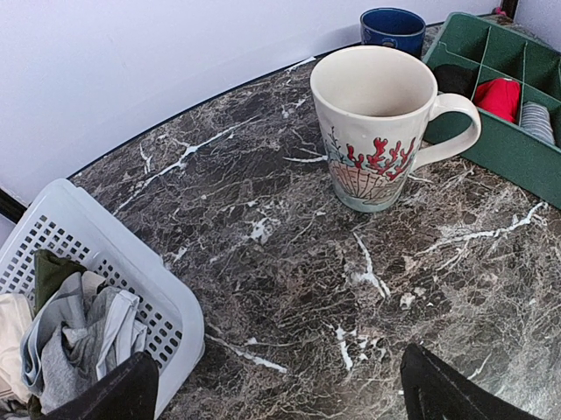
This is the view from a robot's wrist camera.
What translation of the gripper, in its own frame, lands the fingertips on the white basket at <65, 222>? 242 mm left / 42 mm down / 195 mm forward
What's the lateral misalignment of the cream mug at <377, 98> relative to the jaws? 88 mm right
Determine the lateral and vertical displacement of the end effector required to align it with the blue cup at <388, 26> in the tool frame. 163 mm right / 186 mm up
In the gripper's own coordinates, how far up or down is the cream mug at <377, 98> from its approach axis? 80 mm up
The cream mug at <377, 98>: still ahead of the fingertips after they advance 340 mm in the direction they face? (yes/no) No
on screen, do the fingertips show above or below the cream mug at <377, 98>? Below
